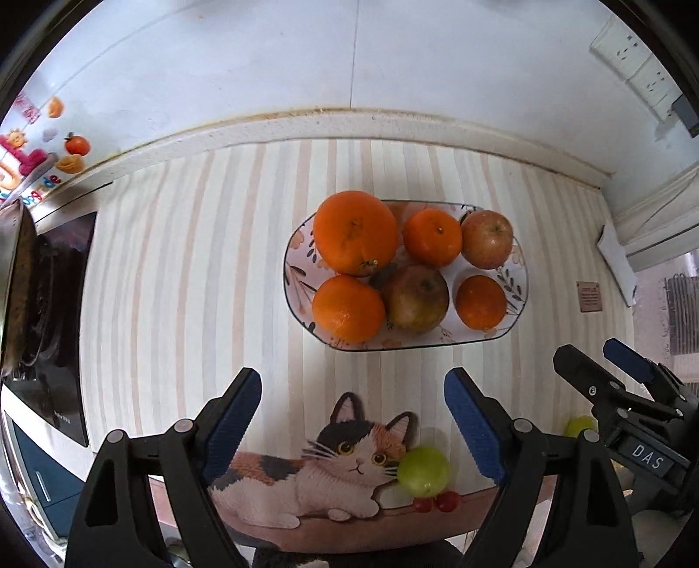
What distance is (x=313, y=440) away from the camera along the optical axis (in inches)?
10.04

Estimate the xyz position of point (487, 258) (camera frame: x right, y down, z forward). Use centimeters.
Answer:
(13.9, -4.0, 24.8)

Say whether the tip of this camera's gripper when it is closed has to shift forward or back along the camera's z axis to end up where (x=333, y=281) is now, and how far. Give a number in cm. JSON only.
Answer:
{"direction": "forward", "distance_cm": 9.3}

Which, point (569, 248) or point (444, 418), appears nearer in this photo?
point (444, 418)

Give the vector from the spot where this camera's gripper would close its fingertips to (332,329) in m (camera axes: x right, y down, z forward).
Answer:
(-0.016, -0.008, 0.094)

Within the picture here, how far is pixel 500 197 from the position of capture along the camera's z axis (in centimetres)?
32.3

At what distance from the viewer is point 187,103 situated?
0.743ft

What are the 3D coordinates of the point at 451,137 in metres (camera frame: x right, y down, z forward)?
(0.145, -0.229, 0.319)

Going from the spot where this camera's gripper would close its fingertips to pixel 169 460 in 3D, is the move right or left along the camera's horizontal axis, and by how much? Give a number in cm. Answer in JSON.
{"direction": "left", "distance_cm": 5.1}

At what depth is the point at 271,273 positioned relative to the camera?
0.938ft

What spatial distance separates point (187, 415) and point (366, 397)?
21.2 centimetres

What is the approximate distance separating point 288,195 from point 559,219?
0.416 m

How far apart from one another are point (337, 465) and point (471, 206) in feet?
1.101

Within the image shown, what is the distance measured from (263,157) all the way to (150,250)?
0.655 feet

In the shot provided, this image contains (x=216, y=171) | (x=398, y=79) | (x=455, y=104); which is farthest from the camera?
(x=216, y=171)

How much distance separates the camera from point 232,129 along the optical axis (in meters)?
0.284

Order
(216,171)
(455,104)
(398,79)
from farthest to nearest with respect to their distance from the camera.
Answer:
(216,171), (455,104), (398,79)

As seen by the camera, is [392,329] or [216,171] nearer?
[392,329]

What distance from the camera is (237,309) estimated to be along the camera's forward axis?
277 millimetres

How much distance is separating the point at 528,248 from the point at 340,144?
0.297 meters

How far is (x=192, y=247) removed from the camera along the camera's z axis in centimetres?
28.7

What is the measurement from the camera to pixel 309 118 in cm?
28.5

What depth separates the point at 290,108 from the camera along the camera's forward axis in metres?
0.278

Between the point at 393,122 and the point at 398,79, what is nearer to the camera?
the point at 398,79

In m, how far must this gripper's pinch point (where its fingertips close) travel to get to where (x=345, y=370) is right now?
0.147

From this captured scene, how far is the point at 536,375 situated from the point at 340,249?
0.962 feet

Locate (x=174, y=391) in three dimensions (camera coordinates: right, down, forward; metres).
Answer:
(-0.211, 0.112, 0.254)
